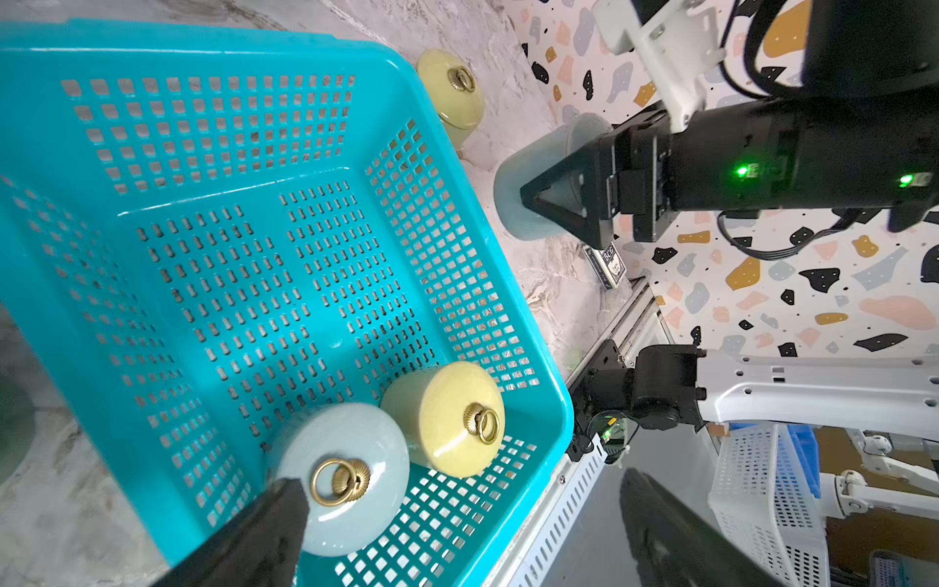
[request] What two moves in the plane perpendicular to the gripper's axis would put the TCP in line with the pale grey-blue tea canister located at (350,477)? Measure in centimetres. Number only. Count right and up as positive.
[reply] [-6.4, -7.7]
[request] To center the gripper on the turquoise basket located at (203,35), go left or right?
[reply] left
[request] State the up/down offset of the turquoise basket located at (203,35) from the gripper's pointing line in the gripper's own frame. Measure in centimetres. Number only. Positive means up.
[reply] +13.0
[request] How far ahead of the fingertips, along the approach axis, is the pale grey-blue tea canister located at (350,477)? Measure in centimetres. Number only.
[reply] 6.2
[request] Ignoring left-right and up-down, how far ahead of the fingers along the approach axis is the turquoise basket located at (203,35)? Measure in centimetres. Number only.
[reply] 16.1
